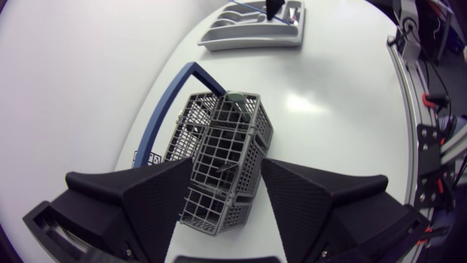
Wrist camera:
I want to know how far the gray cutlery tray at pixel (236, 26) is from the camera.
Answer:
50.8 cm
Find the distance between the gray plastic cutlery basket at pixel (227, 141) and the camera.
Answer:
24.8 cm
